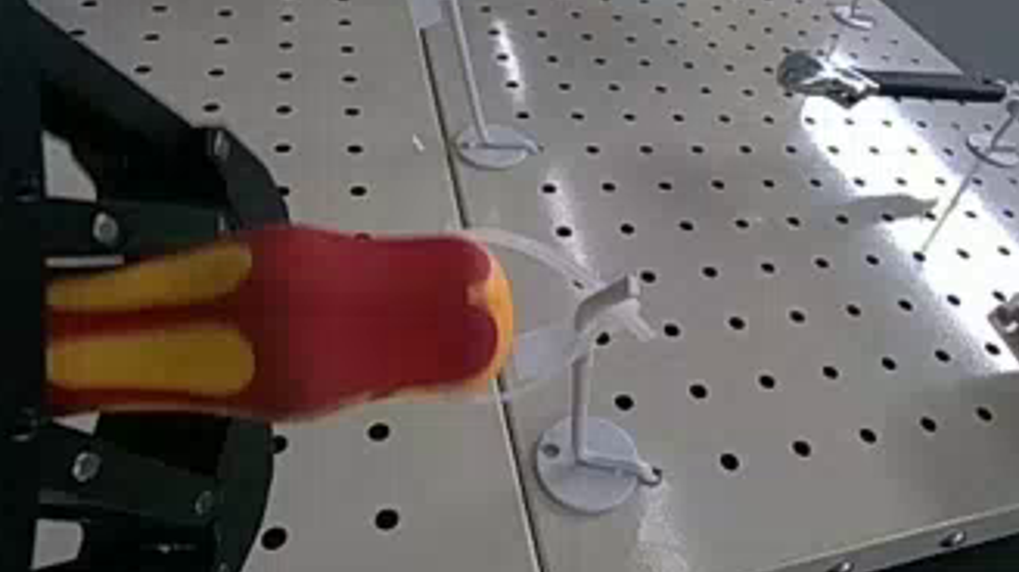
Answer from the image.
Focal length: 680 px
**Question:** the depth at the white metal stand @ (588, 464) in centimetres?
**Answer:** Estimated at 21.1 centimetres.

